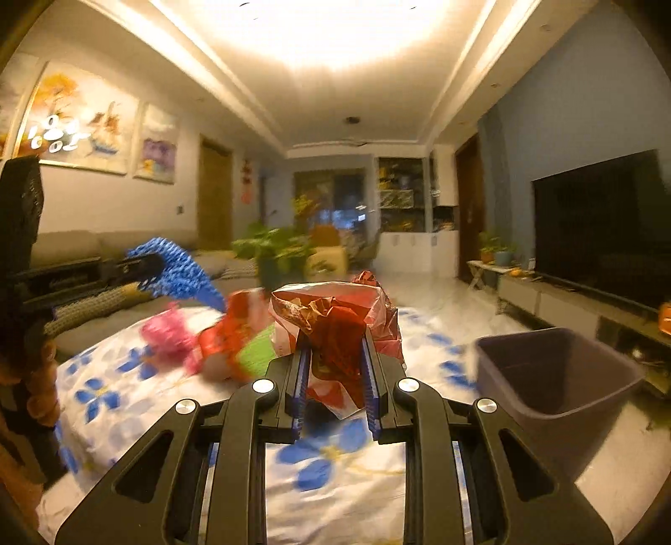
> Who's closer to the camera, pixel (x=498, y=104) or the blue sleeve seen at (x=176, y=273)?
the blue sleeve seen at (x=176, y=273)
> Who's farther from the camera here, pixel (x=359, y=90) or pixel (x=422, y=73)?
pixel (x=359, y=90)
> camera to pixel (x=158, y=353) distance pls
0.38 m
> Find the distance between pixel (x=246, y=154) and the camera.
3.99 m
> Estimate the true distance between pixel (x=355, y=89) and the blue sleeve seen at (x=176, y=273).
3.55 m
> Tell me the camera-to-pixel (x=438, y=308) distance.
2.62 m
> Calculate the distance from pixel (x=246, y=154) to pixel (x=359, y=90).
2.27 m
